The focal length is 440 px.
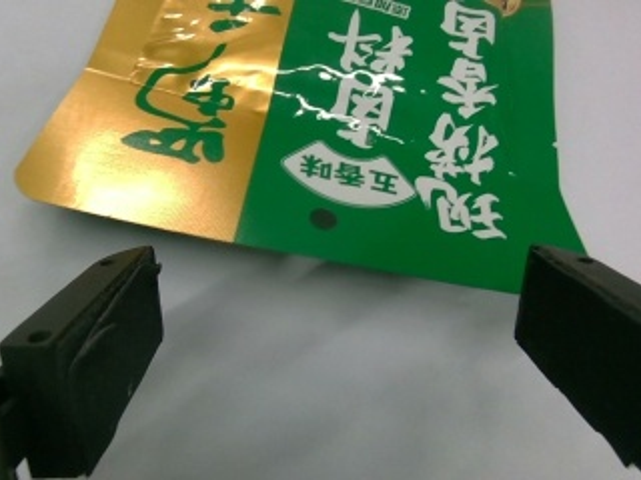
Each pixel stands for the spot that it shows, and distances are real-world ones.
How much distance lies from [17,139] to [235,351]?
0.093 m

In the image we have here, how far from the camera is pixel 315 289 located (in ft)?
0.442

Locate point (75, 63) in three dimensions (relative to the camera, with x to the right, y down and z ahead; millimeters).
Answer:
(-81, -59, 139)

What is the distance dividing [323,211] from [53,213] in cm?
8.0

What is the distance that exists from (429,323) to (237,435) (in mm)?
67

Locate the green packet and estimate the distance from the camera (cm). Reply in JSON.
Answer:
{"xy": [343, 131], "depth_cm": 14.7}

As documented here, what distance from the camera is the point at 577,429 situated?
140mm

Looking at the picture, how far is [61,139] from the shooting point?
0.119 metres

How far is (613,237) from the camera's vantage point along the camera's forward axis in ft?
0.548

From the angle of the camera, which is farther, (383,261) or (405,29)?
(405,29)

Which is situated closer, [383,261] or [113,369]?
[113,369]

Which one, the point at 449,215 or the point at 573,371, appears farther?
the point at 449,215

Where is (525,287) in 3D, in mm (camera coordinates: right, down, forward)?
(45, 10, 97)

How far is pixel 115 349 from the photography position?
2.82 inches

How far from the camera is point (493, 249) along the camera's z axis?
0.438 feet

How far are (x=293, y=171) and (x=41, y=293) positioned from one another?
80mm

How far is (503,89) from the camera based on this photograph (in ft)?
0.538

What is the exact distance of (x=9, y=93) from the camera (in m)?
0.131
